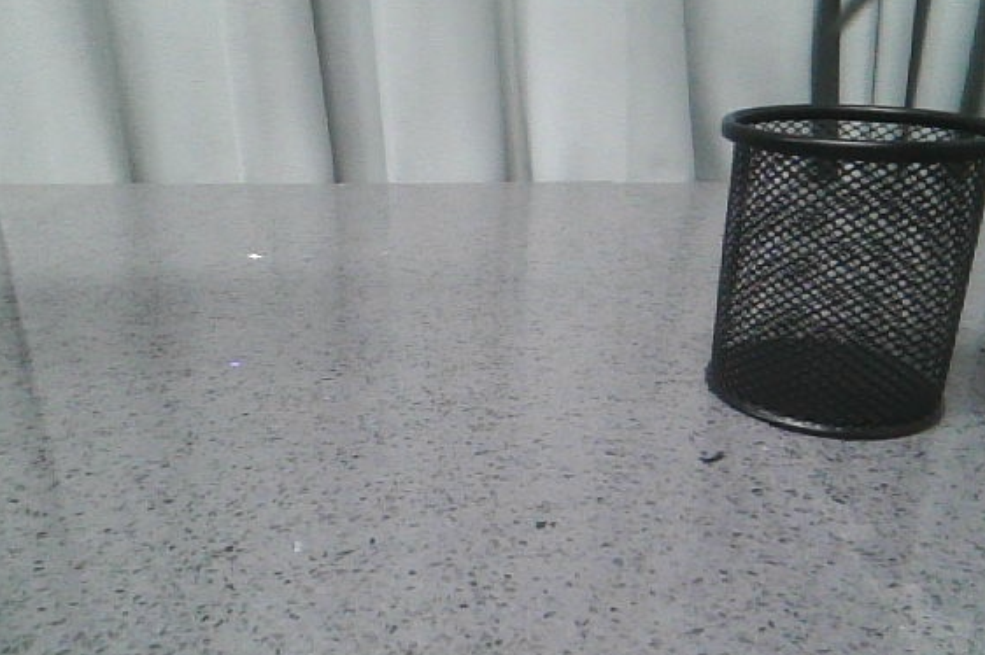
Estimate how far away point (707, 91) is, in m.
0.696
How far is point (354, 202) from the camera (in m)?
0.723
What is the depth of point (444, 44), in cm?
63.4
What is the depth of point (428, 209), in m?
0.683
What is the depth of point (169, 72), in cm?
68.4
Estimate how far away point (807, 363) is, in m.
0.281
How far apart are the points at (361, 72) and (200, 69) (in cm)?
12.8
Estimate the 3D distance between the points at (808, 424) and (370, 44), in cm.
50.4
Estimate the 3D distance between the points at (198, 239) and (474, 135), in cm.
25.3
